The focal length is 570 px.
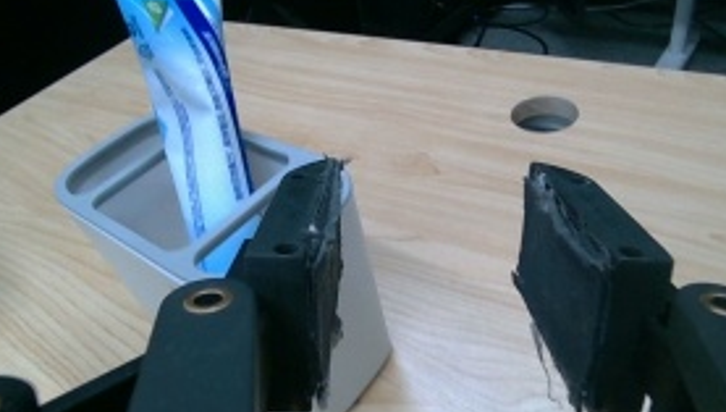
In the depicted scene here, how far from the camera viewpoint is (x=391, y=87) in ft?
1.639

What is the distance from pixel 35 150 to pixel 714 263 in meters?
0.564

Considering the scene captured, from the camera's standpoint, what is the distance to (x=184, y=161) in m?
0.261

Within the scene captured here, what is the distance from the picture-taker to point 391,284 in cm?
33.4

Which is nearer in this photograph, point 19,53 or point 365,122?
point 365,122

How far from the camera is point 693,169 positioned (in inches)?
13.79

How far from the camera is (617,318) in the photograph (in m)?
0.075

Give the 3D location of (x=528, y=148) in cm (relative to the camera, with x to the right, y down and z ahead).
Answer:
(11.8, -4.1, 40.1)

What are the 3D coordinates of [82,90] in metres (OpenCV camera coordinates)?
(-0.305, -0.126, 0.627)

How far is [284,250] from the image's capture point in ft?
0.261

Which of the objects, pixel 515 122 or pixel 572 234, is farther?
pixel 515 122

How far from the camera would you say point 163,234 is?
0.285 meters

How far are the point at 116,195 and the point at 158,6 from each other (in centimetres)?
8.9

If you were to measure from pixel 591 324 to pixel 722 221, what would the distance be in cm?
29.5

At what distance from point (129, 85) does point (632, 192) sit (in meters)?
0.507

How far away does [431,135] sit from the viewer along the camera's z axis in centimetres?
43.5

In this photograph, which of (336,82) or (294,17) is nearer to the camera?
(336,82)

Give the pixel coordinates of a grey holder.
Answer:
[132,219]
